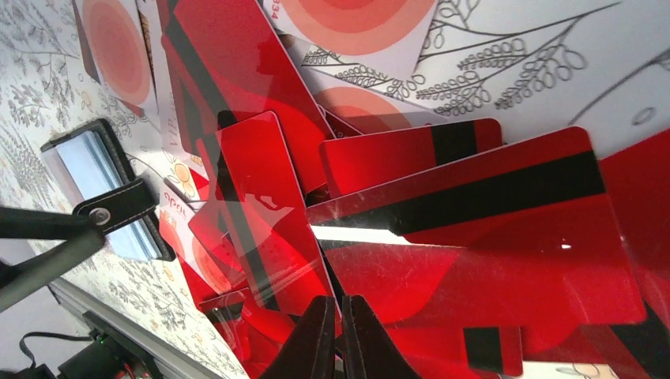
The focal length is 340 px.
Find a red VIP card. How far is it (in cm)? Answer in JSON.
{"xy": [368, 159], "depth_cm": 10.5}
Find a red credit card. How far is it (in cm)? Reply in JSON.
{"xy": [513, 204], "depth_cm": 8.7}
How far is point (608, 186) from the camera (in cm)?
7.6
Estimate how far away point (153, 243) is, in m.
0.24
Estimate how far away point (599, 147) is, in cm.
7.5
